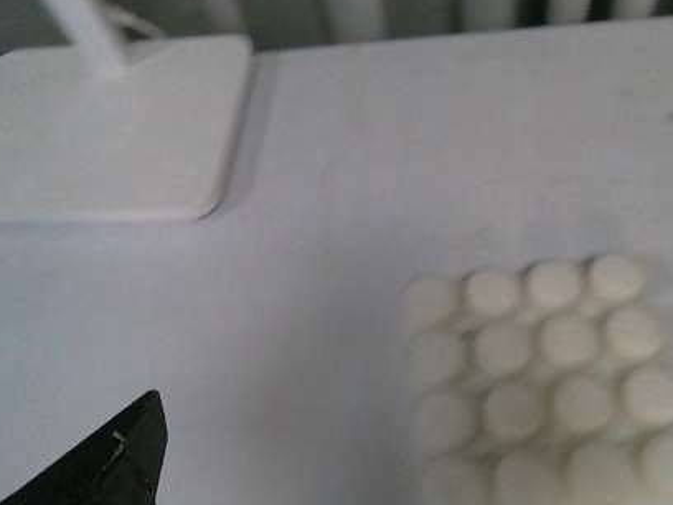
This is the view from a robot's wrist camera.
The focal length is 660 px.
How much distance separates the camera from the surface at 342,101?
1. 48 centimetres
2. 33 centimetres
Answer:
1. 48 centimetres
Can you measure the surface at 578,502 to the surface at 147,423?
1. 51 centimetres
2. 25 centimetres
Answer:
2. 25 centimetres
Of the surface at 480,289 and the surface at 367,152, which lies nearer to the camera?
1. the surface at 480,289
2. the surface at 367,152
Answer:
1. the surface at 480,289
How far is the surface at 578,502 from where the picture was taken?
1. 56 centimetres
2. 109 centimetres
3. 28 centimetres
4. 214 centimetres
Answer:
3. 28 centimetres
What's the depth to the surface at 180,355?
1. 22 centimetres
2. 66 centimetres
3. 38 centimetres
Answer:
3. 38 centimetres
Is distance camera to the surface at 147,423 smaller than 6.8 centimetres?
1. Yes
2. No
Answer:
2. No
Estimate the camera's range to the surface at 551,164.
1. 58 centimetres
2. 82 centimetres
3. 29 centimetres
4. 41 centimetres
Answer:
4. 41 centimetres
